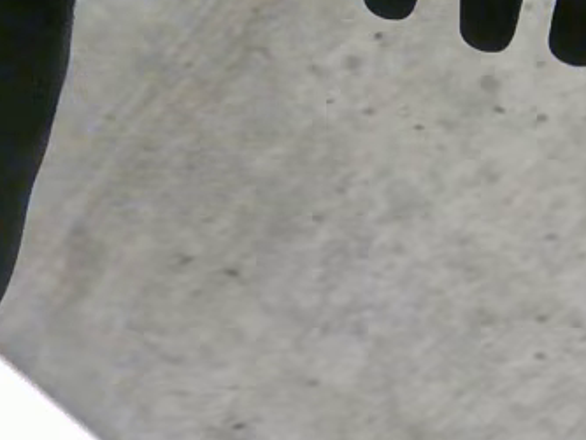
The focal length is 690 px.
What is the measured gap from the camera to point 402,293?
20.28 inches

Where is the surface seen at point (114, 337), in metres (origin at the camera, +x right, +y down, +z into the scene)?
(-0.139, 0.093, 0.553)

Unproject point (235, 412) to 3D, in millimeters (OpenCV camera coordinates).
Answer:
(-44, 149, 527)

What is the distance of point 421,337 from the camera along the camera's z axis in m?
0.508

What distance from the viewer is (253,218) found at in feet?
1.788

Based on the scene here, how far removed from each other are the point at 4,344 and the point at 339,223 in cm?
28.6

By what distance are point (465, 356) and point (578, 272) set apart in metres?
0.104

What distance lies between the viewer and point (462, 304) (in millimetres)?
506

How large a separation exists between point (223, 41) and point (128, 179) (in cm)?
13.2

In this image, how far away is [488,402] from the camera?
0.492 m

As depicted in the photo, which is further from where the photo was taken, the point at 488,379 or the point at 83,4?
the point at 83,4

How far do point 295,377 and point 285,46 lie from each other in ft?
0.844

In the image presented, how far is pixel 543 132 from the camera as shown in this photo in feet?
1.679

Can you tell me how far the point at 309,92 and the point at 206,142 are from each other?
0.295ft

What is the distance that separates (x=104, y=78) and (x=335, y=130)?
19.2cm

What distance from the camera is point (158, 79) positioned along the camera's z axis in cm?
57.4

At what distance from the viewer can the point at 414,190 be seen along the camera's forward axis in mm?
524

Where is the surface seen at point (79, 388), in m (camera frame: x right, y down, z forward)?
(-0.168, 0.134, 0.553)

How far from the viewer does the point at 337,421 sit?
512 mm
